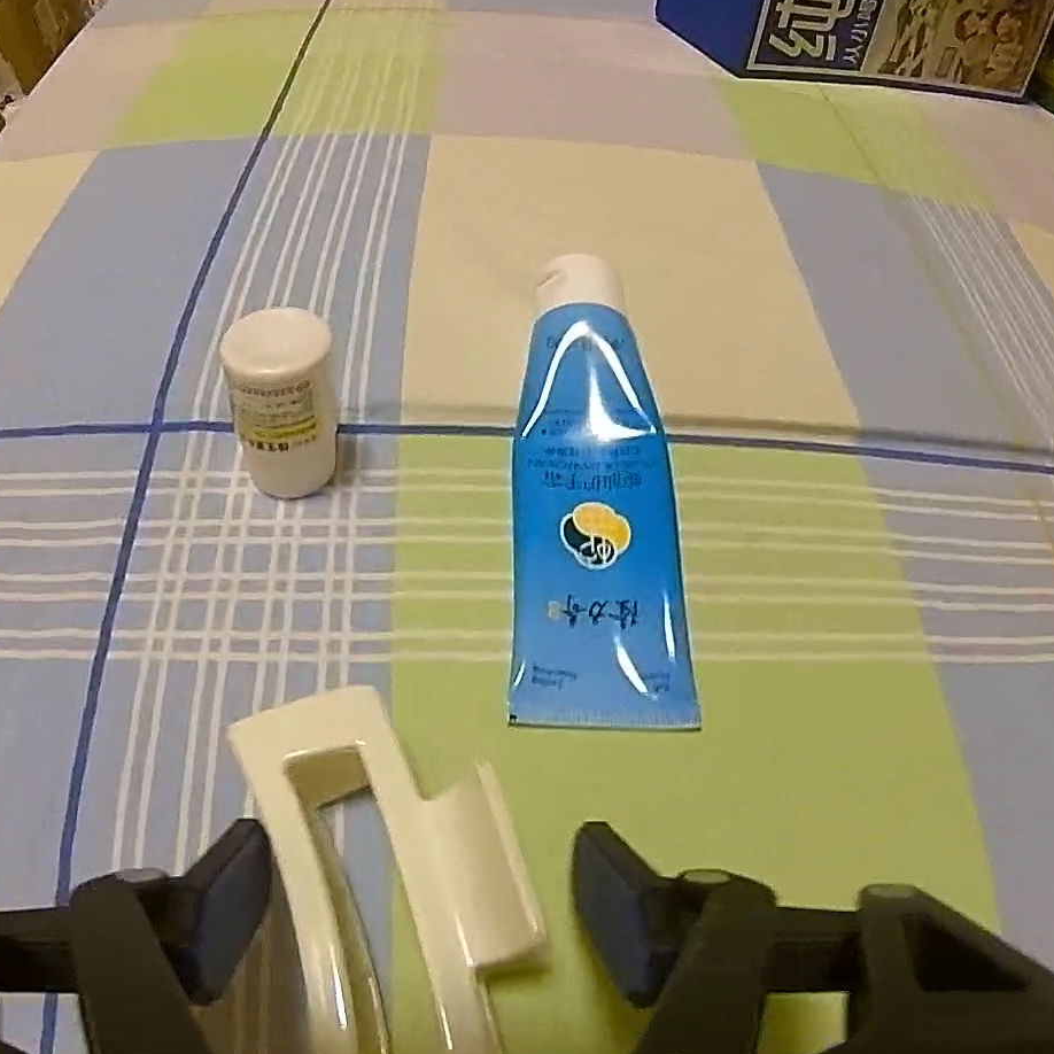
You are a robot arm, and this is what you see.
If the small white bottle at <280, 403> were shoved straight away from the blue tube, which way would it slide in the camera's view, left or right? Left
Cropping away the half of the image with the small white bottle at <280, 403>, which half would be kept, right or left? Right
